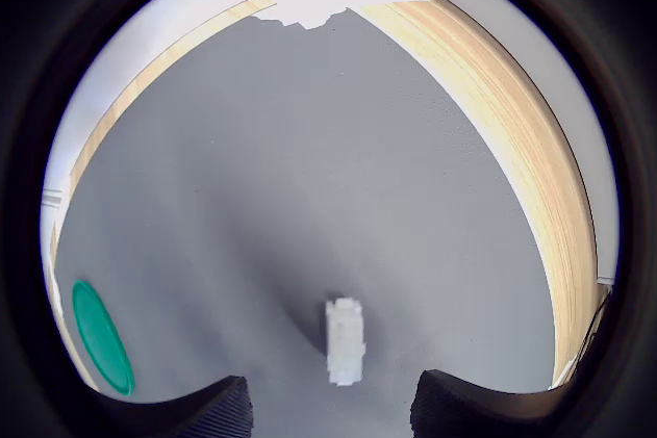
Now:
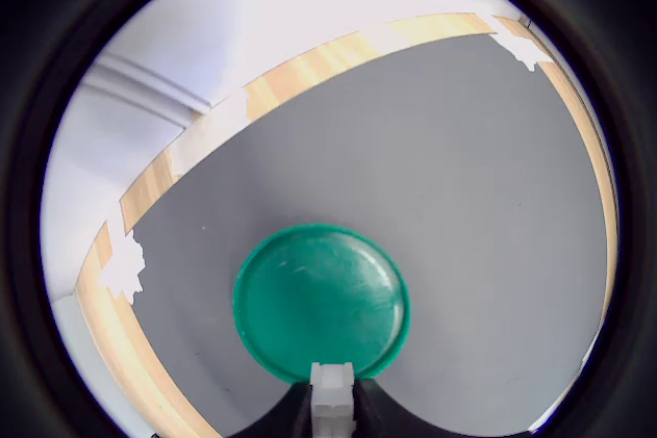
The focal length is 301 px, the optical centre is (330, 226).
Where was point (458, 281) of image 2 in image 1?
[144, 339]
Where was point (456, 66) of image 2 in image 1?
[160, 101]
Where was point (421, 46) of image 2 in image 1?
[142, 95]
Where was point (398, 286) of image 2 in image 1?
[113, 331]
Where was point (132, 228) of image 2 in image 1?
[54, 272]
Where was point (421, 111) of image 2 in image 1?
[115, 178]
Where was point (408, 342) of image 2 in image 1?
[137, 377]
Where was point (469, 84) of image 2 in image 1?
[161, 121]
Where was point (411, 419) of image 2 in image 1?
on the gripper
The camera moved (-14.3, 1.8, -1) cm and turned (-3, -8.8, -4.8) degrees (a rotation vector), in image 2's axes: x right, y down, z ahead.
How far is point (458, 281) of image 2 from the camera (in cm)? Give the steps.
Match in image 1: (144, 339)
Lens distortion: too large to triangulate
Estimated depth: about 12.8 cm
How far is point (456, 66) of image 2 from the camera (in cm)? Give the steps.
Match in image 1: (160, 101)
Lens distortion: too large to triangulate
Estimated depth: about 13.0 cm
